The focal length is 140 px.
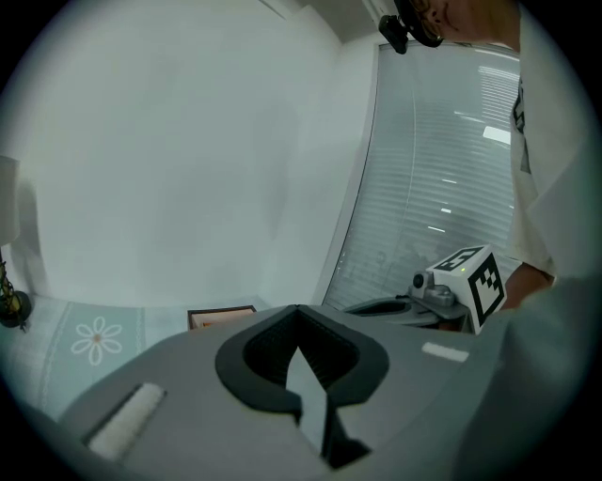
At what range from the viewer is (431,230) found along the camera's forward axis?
31.0 cm

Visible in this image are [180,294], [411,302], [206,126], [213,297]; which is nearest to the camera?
[411,302]

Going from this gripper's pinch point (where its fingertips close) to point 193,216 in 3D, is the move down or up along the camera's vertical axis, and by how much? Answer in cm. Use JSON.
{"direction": "up", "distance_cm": 12.4}

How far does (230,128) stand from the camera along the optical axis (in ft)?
1.218

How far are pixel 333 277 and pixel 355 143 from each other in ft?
1.656

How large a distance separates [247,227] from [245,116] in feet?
1.356

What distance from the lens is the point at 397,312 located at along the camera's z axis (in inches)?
4.75

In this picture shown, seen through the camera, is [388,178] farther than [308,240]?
No

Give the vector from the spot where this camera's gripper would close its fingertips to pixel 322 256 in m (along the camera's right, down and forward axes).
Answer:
(0.067, 0.008, 0.377)

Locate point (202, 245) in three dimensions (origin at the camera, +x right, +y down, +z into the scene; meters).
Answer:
(-0.326, 0.021, 0.420)

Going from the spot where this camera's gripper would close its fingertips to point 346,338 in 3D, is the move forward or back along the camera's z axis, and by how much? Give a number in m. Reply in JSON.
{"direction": "back", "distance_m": 0.052}

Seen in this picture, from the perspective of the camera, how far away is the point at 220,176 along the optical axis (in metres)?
0.405

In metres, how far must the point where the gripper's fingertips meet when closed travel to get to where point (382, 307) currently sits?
0.105

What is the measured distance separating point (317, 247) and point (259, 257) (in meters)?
0.270

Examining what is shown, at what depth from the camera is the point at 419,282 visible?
141mm

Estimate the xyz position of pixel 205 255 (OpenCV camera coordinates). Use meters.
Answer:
(-0.326, 0.054, 0.434)

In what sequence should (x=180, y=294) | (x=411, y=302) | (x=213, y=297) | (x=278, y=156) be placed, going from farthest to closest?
(x=278, y=156), (x=213, y=297), (x=180, y=294), (x=411, y=302)

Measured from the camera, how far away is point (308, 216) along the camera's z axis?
1.779ft

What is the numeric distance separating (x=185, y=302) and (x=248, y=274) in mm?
274

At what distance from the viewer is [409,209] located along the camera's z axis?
13.86 inches

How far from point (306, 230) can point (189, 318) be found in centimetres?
46.3

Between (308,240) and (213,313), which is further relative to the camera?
(308,240)

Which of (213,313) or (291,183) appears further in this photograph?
(291,183)

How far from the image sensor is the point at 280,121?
49.1 cm

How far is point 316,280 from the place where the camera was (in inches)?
19.17

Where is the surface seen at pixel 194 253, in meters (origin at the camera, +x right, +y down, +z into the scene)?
(-0.349, 0.045, 0.403)

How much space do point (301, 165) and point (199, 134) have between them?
1.374 feet
